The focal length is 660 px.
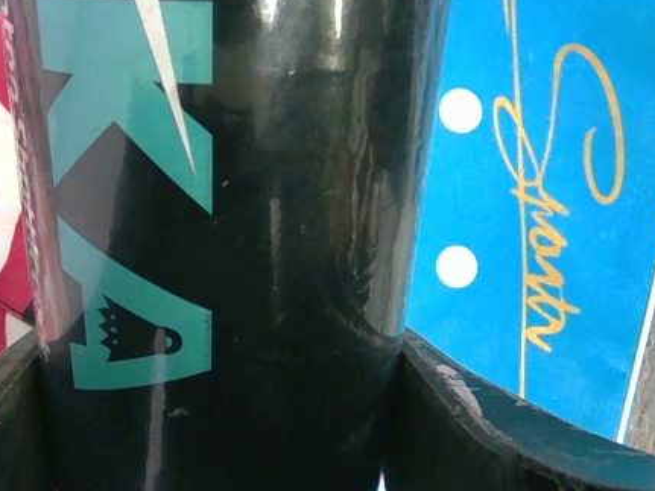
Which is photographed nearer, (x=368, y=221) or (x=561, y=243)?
(x=368, y=221)

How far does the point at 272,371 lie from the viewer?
0.303 ft

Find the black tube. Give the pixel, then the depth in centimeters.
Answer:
[260,111], 7.6 centimeters

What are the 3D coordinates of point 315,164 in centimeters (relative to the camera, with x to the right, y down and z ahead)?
(-0.2, -1.0, 8.2)

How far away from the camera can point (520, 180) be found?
294 mm

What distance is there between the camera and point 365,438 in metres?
0.111

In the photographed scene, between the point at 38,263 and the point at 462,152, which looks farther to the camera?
the point at 462,152

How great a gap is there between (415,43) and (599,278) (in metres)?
0.235

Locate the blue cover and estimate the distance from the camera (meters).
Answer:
(549, 111), 0.298 meters

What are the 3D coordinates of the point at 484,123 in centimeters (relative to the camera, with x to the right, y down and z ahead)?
(6.5, -5.2, 29.3)

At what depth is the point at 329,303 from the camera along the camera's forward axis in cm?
9.2

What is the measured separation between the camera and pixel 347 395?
102 millimetres

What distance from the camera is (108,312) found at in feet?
0.289

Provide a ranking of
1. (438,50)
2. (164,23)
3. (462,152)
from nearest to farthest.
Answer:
(164,23) < (438,50) < (462,152)

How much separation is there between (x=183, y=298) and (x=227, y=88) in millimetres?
28

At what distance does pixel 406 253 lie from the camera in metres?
0.102

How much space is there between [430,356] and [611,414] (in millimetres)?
202

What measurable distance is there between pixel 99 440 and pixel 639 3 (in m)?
0.300

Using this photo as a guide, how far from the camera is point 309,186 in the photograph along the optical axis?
8.3 centimetres
